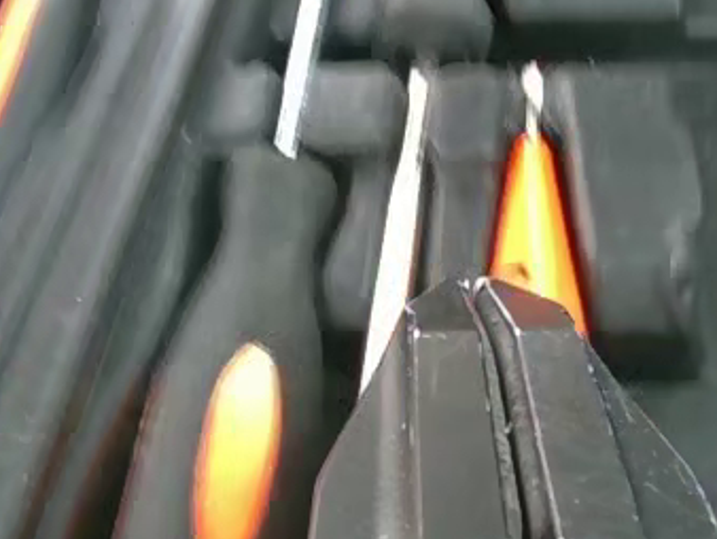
Operator: Depth of the spot at (654, 329) from the viewer?
Robot: 11.6cm
Operator: Find which of the spot at (508, 92) and the spot at (100, 476) lies farther from the camera.
Robot: the spot at (508, 92)
Operator: Estimate the distance between the camera and the spot at (274, 438).
Robot: 10.7cm
